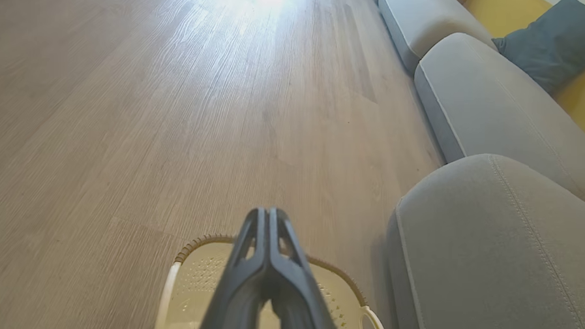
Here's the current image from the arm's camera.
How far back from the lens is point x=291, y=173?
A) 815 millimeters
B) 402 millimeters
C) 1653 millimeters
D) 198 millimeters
A) 815 millimeters
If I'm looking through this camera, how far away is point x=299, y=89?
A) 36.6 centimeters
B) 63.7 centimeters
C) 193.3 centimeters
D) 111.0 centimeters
D) 111.0 centimeters
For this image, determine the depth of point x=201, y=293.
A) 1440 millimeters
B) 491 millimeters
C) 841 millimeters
B) 491 millimeters
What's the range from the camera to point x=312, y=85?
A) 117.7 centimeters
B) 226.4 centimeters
A) 117.7 centimeters
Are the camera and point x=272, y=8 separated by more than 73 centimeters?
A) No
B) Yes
B) Yes
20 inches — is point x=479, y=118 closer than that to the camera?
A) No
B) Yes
A) No
